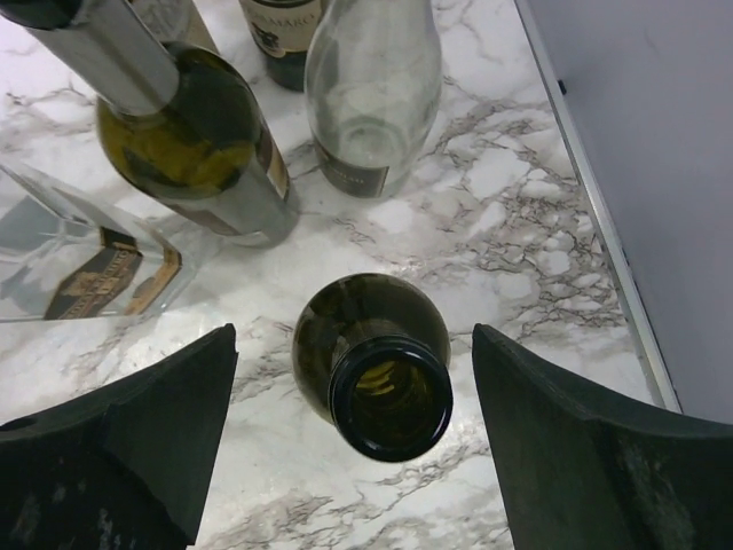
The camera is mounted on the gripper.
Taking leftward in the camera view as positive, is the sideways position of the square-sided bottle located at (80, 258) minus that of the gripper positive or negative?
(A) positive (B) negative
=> A
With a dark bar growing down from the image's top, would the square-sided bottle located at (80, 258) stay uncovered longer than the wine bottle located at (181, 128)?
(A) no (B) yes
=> B
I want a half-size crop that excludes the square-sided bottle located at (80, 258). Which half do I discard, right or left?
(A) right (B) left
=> B
